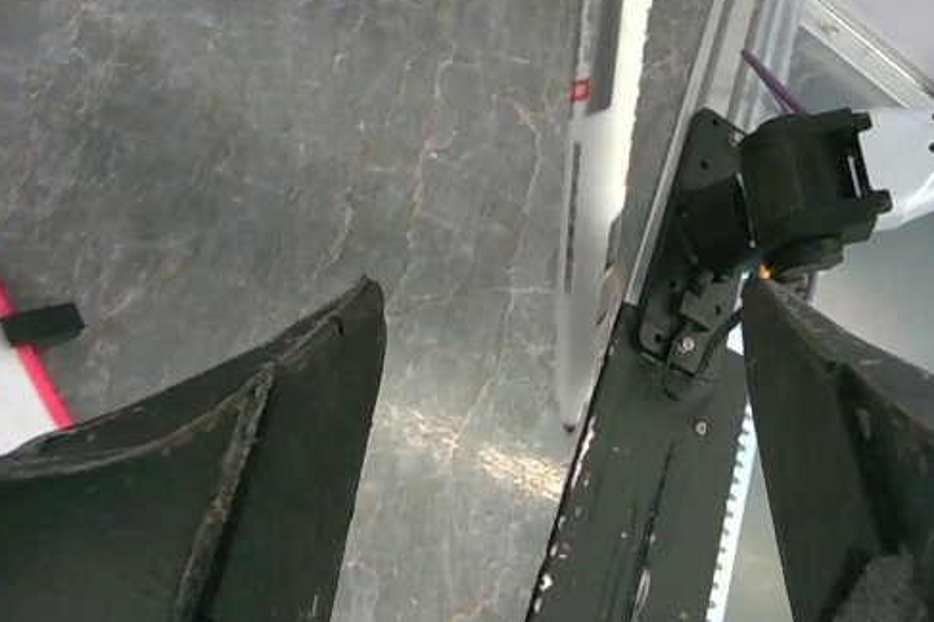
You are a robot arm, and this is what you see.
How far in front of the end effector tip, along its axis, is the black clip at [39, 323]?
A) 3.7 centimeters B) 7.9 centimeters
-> B
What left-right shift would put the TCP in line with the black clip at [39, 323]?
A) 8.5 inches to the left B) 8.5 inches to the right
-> A
